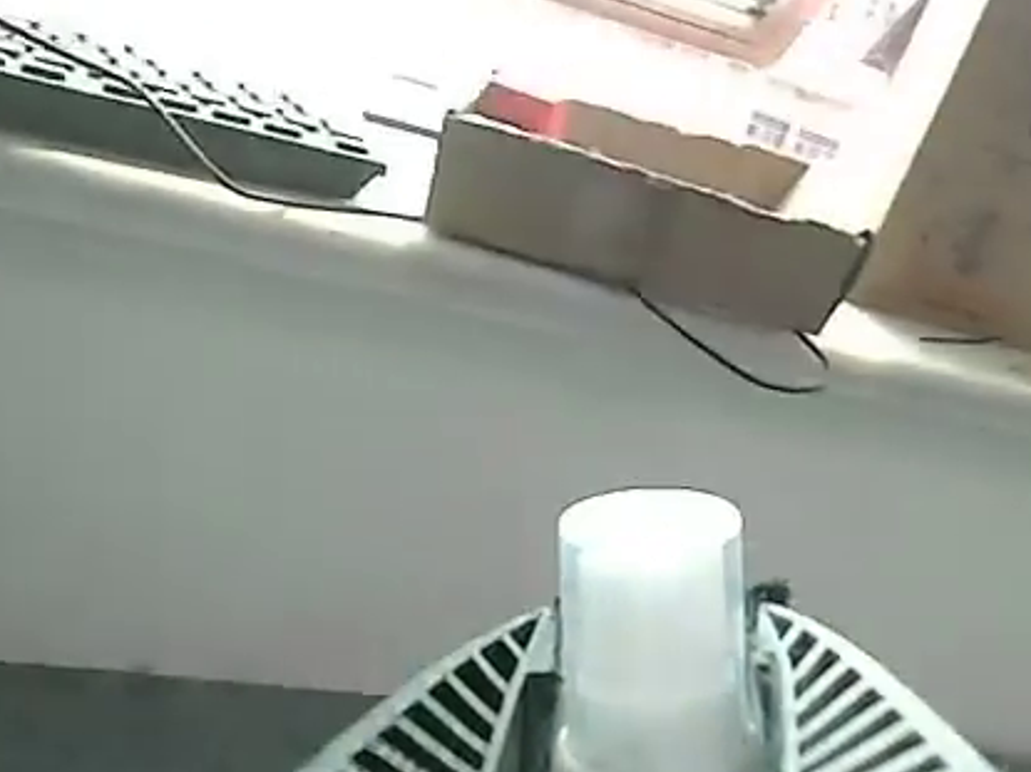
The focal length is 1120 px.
- What depth does the camera see the cardboard box located at <550, 202> at? (Unit: cm) A rough figure will do. Leave out the unit.
= 46
- From end to end, how long is the cardboard box located at <550, 202>? (Unit: cm) A rough figure will do. Leave out the unit.
= 18
